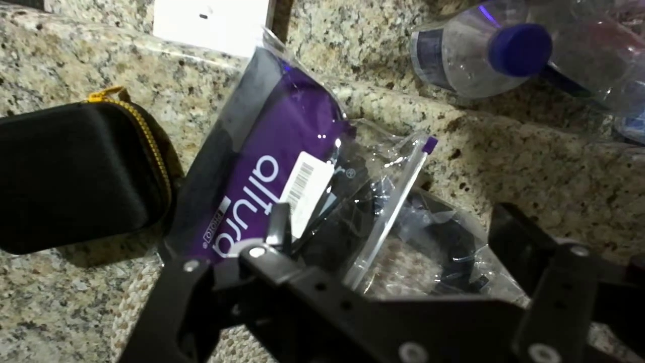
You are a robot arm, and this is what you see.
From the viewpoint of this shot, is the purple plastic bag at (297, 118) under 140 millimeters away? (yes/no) No
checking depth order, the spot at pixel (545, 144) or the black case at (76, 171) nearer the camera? black case at (76, 171)
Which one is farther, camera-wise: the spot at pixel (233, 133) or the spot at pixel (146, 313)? spot at pixel (233, 133)
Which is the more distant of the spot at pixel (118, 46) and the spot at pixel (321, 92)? spot at pixel (118, 46)
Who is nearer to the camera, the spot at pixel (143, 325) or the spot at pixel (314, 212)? spot at pixel (143, 325)
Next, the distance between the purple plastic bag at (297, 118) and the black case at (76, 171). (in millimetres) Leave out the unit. 154
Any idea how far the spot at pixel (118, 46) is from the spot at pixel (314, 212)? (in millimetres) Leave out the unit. 192
